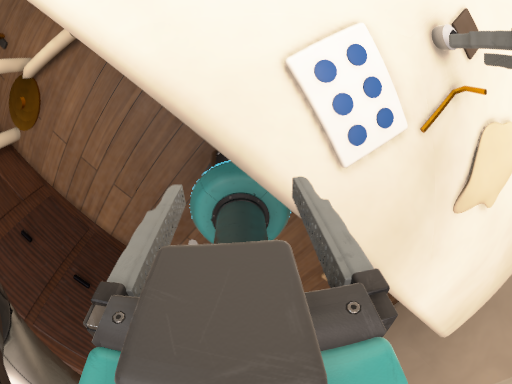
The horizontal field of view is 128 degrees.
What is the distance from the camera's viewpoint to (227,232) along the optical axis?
0.568 m

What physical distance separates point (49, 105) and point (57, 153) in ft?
0.949

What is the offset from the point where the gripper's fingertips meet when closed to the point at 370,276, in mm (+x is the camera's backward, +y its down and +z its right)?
(95, 32, 56)

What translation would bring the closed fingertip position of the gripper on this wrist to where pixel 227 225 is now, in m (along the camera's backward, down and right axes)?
(-0.430, 0.090, -0.062)

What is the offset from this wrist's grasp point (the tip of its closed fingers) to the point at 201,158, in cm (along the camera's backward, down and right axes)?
(-89.8, -16.0, -24.8)

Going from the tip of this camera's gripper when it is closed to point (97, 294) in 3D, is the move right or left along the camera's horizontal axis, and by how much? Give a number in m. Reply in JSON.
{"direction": "left", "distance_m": 0.046}

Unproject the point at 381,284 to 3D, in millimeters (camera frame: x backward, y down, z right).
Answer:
(-69, 33, 45)

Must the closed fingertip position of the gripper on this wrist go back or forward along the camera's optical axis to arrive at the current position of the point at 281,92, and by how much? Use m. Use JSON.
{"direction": "forward", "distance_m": 0.081}

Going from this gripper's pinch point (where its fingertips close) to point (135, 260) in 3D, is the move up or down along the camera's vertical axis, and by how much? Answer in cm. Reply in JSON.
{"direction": "down", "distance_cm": 3.1}

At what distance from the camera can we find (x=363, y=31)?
20.6 cm

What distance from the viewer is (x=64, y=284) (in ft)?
2.485

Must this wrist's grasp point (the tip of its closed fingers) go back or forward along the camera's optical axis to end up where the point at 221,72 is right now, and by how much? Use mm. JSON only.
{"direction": "forward", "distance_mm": 67}

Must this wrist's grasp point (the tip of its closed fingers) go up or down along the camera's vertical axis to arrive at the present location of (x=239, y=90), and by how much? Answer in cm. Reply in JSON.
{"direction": "up", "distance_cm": 11.6}

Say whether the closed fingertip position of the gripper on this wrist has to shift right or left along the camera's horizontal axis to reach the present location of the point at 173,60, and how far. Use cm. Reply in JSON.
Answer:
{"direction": "left", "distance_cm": 8.2}

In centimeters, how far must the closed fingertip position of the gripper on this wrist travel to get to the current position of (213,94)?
14.1

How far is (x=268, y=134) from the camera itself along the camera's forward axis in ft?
0.890

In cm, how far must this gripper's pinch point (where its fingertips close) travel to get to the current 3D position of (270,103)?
13.8

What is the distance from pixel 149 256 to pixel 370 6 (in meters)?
0.348

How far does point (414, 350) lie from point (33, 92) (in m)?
3.393

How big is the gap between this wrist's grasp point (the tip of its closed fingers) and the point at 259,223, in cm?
47.1
